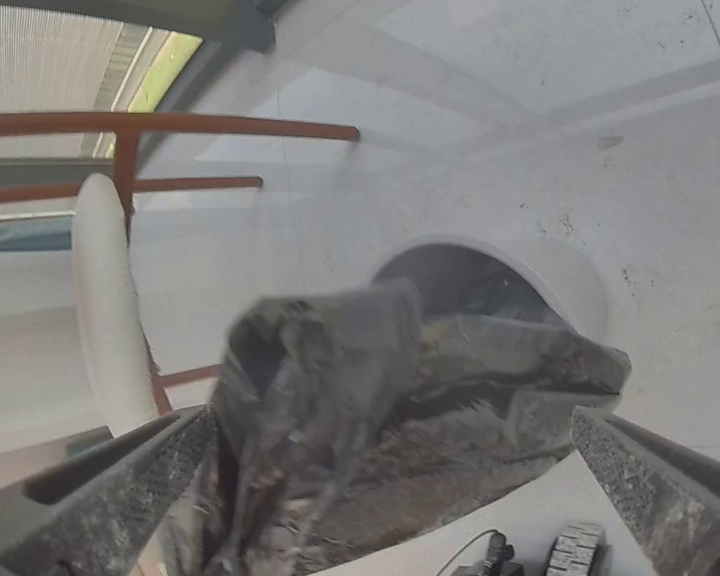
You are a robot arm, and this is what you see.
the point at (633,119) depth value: 337 millimetres.
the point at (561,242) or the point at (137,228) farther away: The point at (137,228).
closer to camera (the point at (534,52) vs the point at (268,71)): The point at (534,52).
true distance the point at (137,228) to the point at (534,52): 1942 millimetres.
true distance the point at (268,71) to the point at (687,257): 898 millimetres.
